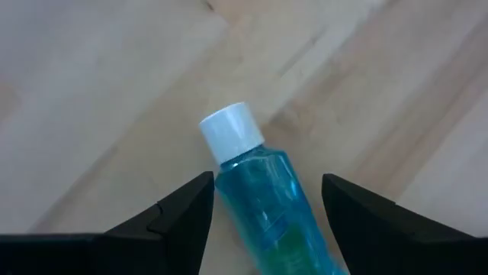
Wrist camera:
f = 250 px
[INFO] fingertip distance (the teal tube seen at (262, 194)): 1 cm
